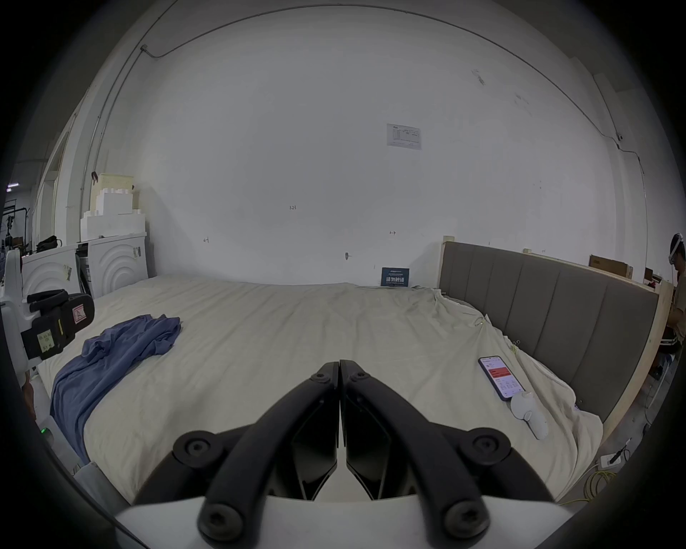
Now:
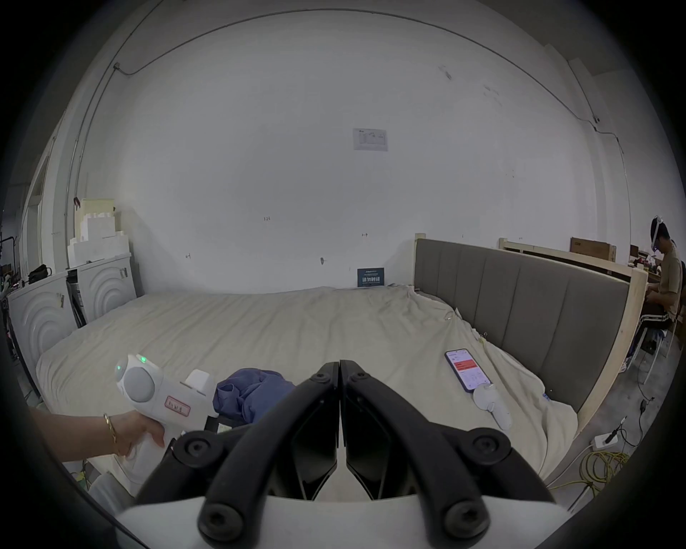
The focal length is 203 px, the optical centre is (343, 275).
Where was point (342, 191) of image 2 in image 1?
[372, 186]
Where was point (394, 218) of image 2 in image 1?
[423, 219]
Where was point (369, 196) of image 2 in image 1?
[399, 193]
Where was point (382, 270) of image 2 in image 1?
[407, 271]
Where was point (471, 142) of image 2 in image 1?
[502, 150]
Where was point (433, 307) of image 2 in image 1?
[462, 311]
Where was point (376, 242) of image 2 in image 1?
[403, 241]
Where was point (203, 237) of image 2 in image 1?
[223, 221]
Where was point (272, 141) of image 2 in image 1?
[303, 129]
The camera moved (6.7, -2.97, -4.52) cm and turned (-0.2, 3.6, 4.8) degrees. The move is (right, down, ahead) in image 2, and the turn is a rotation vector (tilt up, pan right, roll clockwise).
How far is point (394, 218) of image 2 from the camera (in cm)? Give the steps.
In image 1: (423, 219)
Lens distortion: too large to triangulate
Depth by eye: about 124.8 cm
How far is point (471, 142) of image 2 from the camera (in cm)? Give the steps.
In image 1: (502, 150)
Lens distortion: too large to triangulate
Depth by eye: about 114.7 cm
